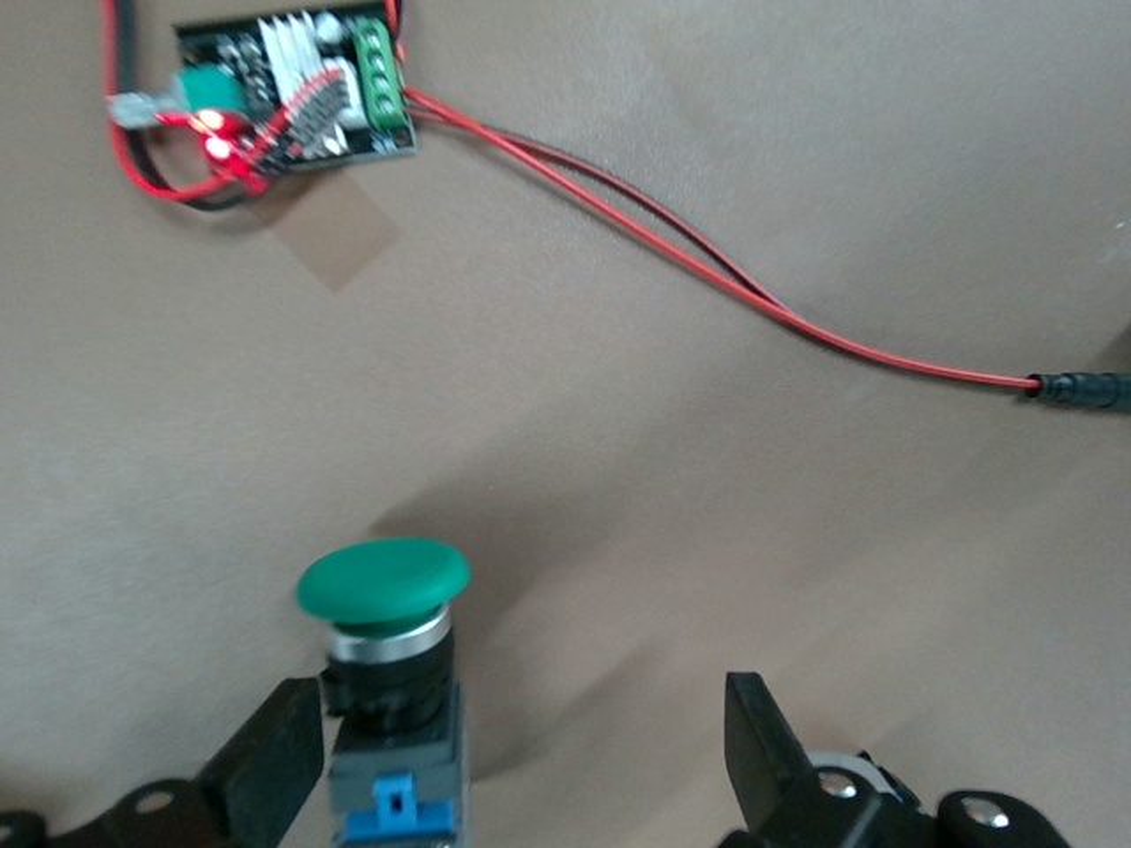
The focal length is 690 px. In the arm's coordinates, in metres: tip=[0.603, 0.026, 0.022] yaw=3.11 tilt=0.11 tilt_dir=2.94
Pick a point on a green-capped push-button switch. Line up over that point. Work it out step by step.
Green-capped push-button switch: at (387, 681)
Going straight down, the gripper lands at: (523, 644)
Error right in the image ≈ -0.032 m
Error up in the image ≈ 0.008 m (as if seen from straight overhead; perspective puts the point's pixel below the landing spot)
Image right, in the arm's axes = (cos(yaw), sin(yaw)) = (cos(3.11), sin(3.11)) = (-1.000, 0.032)
Image up, in the arm's axes = (-sin(yaw), cos(yaw)) = (-0.032, -1.000)
Move = error right * image right + error up * image up = -0.032 * (-1.000, 0.032) + 0.008 * (-0.032, -1.000) = (0.032, -0.009) m
New position = tip + move = (0.603, 0.026) + (0.032, -0.009) = (0.635, 0.017) m
Distance to move = sqrt(0.032^2 + (-0.009)^2) = 0.033 m
Lined up before the move (within 0.02 m)? 0.033 >= 0.02, so no
